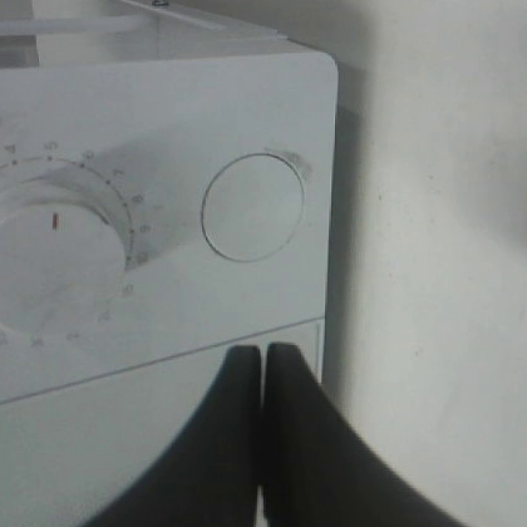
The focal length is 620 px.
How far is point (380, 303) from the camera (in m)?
0.221
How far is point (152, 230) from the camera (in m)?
0.182
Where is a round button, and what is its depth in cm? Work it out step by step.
Location: (252, 206)
Edge pixels: (254, 154), (254, 260)
Apparent size = 260 - 154 = 106 px
Actual size ≈ 3.5 cm
Distance = focal length * actual size / apparent size = 620 * 3.5 / 106 = 20.5 cm
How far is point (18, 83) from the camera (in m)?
0.154
